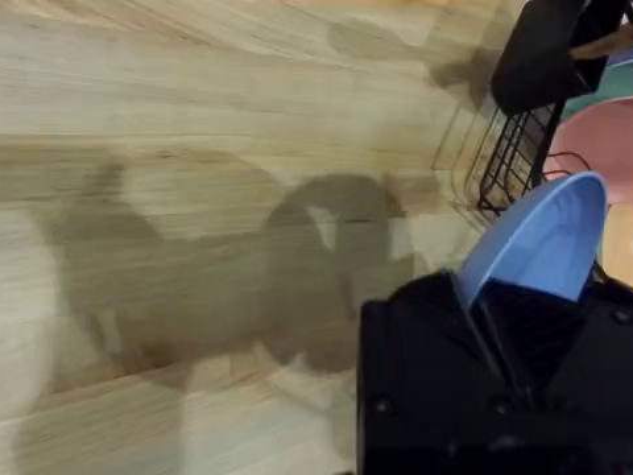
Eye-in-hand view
Q: What's the distance to the point at (381, 166) from the camera position (metres)? Return JSON.
A: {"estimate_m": 0.45}
Q: Measure the straight-line distance from the point at (116, 144) to the point at (112, 327). (in metres) Return JSON.
A: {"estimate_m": 0.12}
Q: Check if the point at (158, 71) is closer to camera than the point at (290, 380). Return JSON.
A: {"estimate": true}
